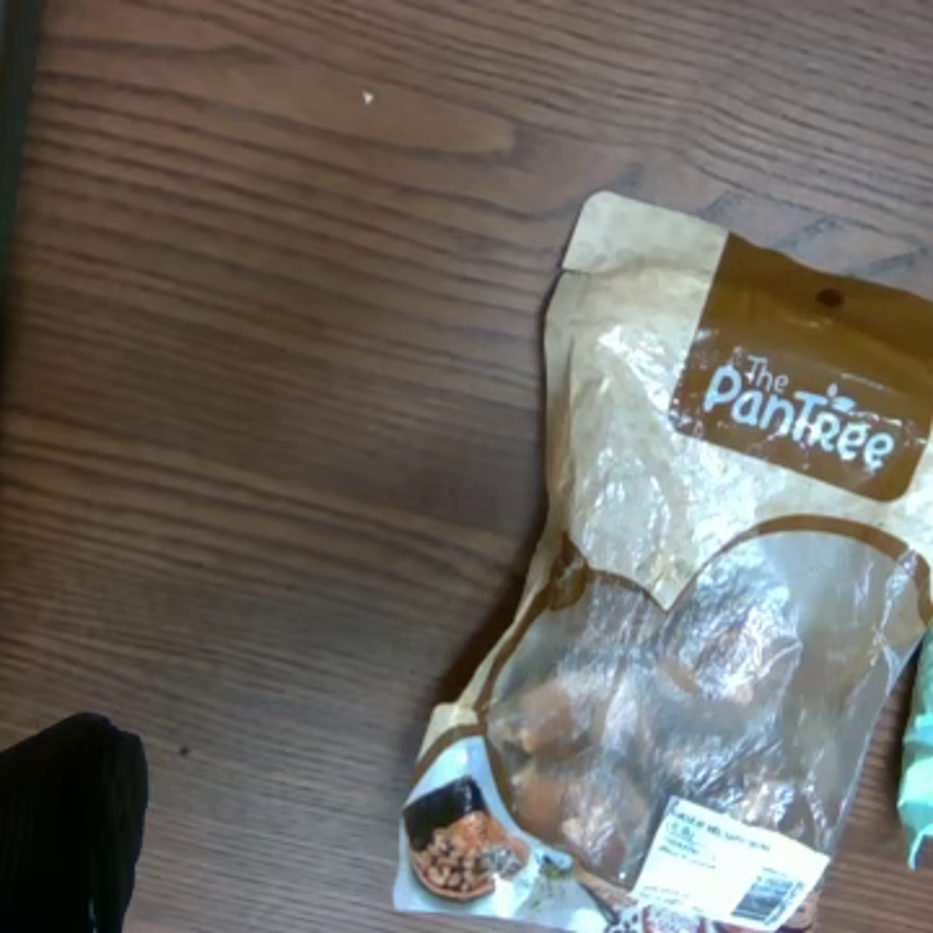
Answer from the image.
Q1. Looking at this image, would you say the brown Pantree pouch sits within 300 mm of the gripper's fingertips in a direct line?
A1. yes

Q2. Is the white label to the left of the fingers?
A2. no

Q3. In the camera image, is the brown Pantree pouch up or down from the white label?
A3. up

